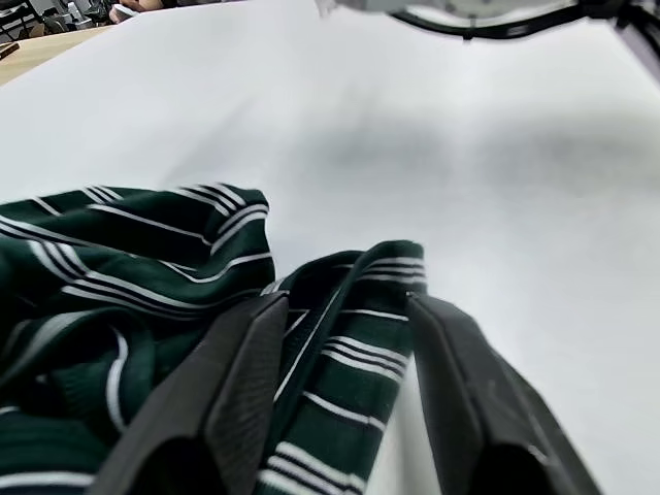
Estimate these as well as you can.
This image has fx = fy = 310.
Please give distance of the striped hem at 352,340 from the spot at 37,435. 9.6 cm
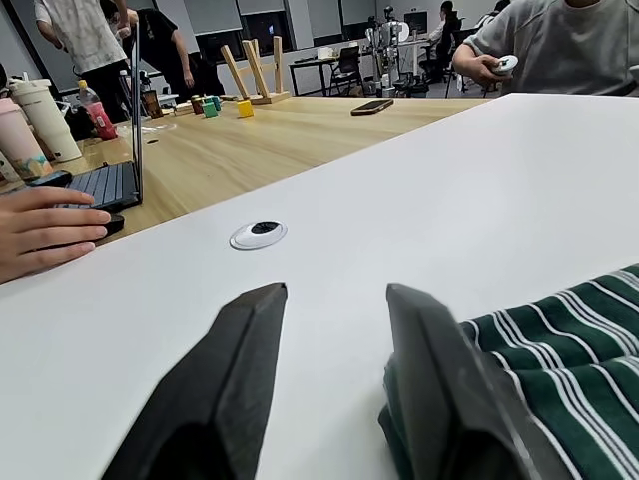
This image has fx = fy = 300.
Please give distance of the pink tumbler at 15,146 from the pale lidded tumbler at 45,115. 17.0 cm
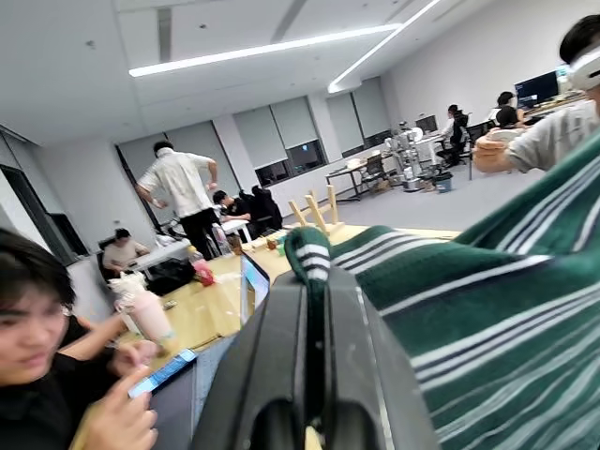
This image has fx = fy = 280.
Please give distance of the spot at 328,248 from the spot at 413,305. 5.1 cm
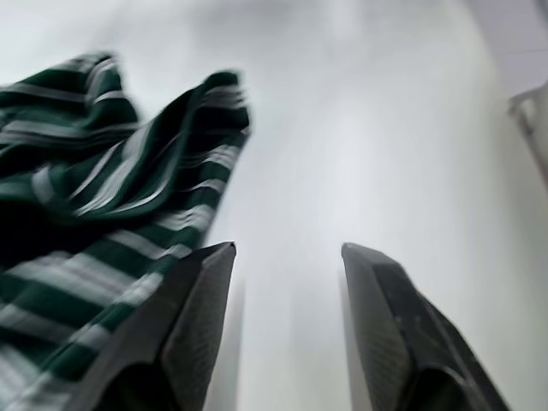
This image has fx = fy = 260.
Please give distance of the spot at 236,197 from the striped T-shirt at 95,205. 7.1 cm
